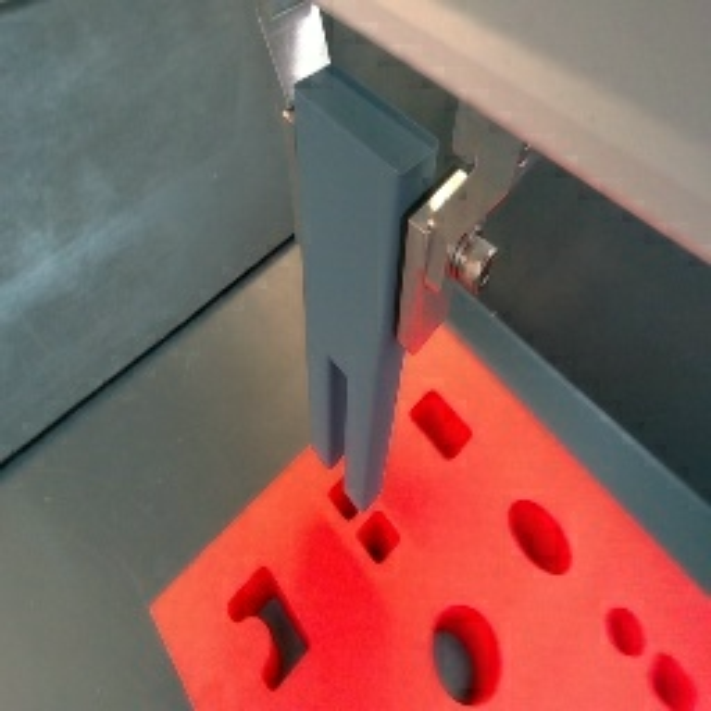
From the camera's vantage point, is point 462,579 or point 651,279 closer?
point 462,579

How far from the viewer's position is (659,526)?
306mm

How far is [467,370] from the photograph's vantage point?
0.300 metres

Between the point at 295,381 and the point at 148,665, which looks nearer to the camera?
the point at 148,665

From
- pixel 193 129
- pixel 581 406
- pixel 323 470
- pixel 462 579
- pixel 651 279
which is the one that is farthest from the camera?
pixel 193 129

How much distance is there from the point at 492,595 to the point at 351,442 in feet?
0.369

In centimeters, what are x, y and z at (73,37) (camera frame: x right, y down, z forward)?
(-21.0, -18.3, 32.9)

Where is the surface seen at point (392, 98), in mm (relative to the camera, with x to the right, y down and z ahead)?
(41, -175, 391)

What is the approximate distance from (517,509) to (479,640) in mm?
62

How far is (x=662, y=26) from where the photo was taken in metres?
0.056

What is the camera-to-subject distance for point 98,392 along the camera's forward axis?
0.339 metres

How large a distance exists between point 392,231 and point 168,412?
0.274 m

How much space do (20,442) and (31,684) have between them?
0.124 m

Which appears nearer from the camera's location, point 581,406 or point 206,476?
point 206,476

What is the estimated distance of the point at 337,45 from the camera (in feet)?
1.366

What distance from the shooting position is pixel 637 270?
0.301 meters

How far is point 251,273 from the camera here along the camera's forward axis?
1.314 feet

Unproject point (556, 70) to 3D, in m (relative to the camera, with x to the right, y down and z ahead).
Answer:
(0.032, -0.032, 0.065)

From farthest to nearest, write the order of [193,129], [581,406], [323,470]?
[193,129] > [581,406] > [323,470]

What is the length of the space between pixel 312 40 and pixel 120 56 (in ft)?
1.007

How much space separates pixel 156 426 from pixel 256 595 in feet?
0.447

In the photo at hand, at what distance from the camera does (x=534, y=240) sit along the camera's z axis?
34.4 centimetres

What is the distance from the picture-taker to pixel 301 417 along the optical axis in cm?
33.6
